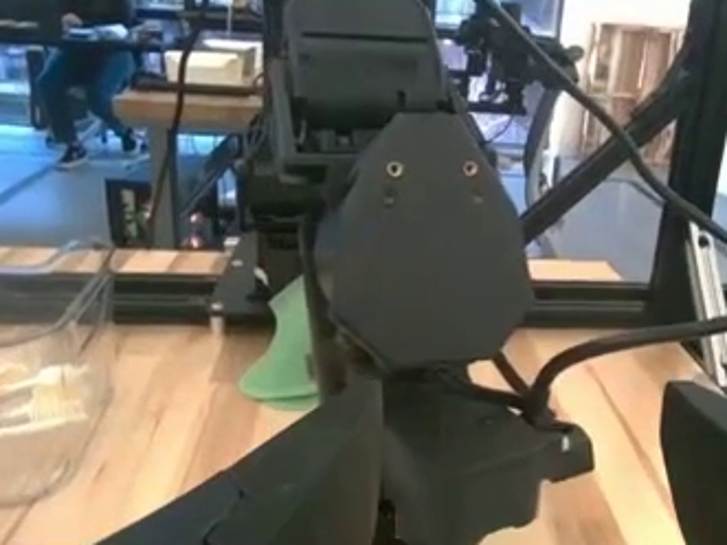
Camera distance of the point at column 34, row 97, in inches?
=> It's about 156.3 in away.
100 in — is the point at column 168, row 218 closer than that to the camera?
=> yes
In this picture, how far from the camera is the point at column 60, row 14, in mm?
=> About 3714 mm.
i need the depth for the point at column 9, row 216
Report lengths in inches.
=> Estimated at 137.7 in.
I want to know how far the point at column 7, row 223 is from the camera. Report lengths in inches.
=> Its depth is about 134.1 in.
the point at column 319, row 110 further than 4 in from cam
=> yes
